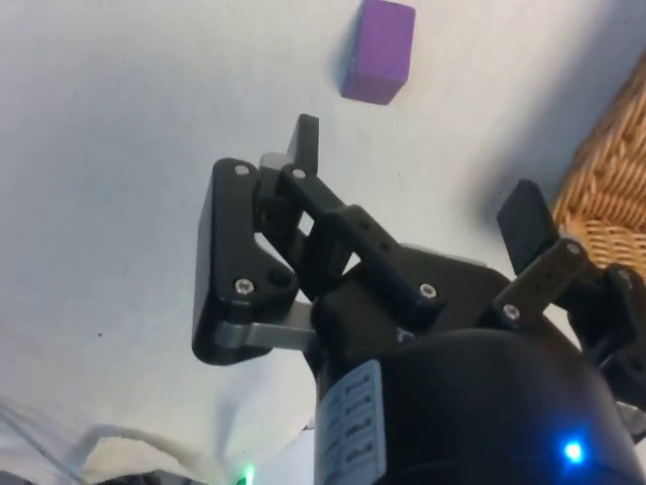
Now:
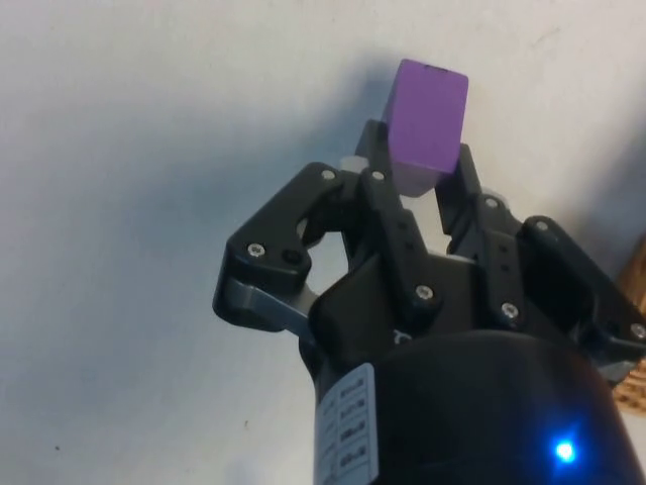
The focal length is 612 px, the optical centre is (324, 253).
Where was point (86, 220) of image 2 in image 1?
[125, 138]
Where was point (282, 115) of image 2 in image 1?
[283, 48]
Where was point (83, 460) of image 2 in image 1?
[122, 344]
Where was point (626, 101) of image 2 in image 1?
[563, 34]
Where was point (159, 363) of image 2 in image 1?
[186, 260]
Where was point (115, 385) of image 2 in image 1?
[149, 279]
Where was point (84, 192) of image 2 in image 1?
[123, 114]
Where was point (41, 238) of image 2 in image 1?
[89, 153]
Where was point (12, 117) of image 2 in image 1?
[66, 51]
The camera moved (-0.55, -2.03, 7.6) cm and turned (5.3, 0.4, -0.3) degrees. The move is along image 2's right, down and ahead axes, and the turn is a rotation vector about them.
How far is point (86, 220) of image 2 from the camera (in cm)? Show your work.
In image 1: (125, 138)
Lens distortion: small
Corrected for the turn = (125, 138) rotated by (-5.3, -0.4, 0.3) degrees = (123, 195)
Shift in x = 123 - 86 = 37 px
Pixels from centre = 123 - 324 = -201 px
Depth = (focal length × move right - pixels from centre × move ahead) / shift = (612 × (-0.55) - (-201) × 7.6) / 37 = (-336.6 - (-1527.6)) / 37 = 1191 / 37 = 32.2 cm
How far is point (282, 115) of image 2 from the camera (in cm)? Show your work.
In image 1: (283, 48)
Lens distortion: small
Corrected for the turn = (283, 48) rotated by (-5.3, -0.4, 0.3) degrees = (281, 109)
Shift in y = 109 - 115 = -6 px, too small to triangulate
Depth ≈ 28.6 cm
